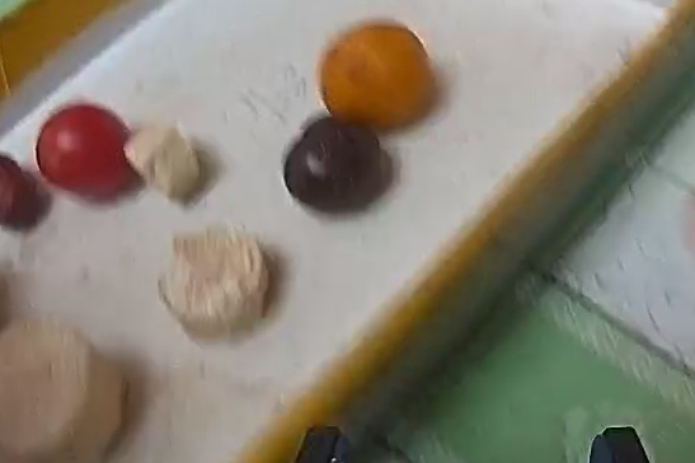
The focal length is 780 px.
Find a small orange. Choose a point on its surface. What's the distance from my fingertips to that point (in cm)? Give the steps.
Where the fingertips would meet: pixel (469, 461), depth ≈ 12.9 cm
Small orange: pixel (374, 71), depth ≈ 21.1 cm
Forward = object depth − fingertip depth = 21.1 − 12.9 = 8.2 cm
Right of the fingertips ≈ -2.5 cm
Down from the fingertips ≈ -8.4 cm
Total distance = √(forward² + right² + down²) = √(8.2² + (-2.5)² + (-8.4)²) = 12.0 cm
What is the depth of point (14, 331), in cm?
16.9
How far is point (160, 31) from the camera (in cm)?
26.7
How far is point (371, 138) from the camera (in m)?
0.209
